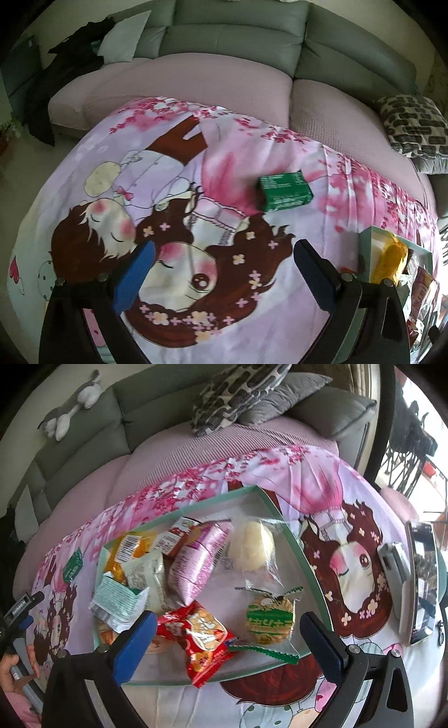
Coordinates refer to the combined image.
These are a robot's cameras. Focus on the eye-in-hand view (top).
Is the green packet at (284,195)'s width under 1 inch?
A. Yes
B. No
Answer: B
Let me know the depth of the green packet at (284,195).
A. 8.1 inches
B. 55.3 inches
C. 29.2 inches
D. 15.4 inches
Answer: A
